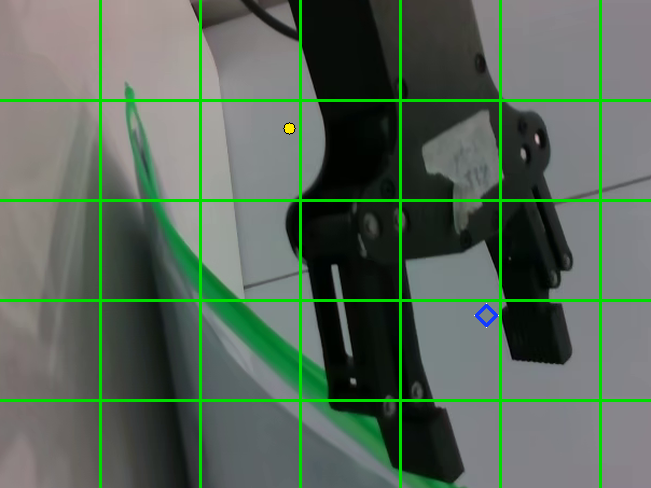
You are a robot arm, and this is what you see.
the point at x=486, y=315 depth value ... 48.8cm
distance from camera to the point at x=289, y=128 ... 64.0cm
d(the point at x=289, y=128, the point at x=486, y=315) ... 27.4cm
